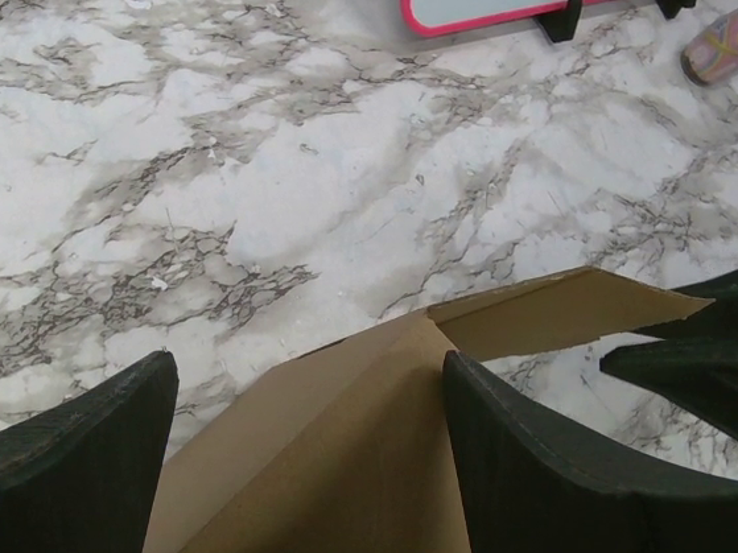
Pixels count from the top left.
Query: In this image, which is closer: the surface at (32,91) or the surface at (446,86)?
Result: The surface at (32,91).
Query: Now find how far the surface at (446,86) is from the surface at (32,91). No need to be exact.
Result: 272 mm.
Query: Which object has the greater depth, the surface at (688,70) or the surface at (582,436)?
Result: The surface at (688,70).
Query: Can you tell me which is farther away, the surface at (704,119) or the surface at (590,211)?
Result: The surface at (704,119).
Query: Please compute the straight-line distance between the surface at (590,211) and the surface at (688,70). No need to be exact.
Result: 203 mm.
